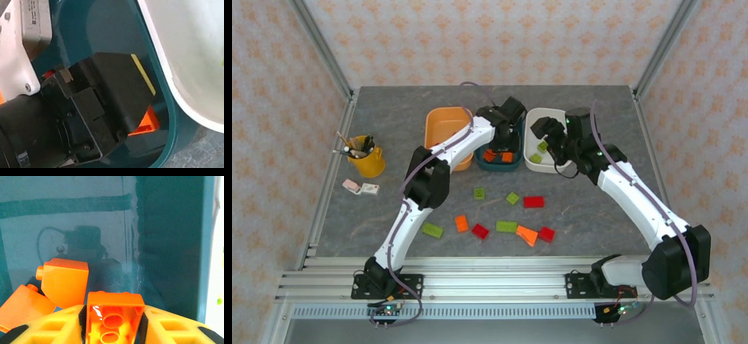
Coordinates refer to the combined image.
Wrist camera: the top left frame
The depth of the spot at x=36, y=153 is 189 millimeters.
By my estimate, the spot at x=164, y=102 is 313 millimeters from the camera.
The spot at x=24, y=27 has a depth from the camera of 214 millimeters.
